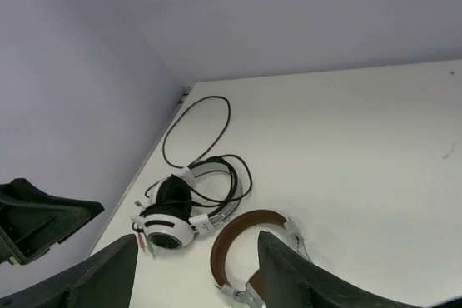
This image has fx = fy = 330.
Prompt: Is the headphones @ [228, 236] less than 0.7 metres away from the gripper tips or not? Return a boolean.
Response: true

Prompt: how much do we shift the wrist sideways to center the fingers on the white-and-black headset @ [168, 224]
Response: 6.6 centimetres left

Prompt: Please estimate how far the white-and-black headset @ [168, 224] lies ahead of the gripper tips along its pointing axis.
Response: 25.7 centimetres

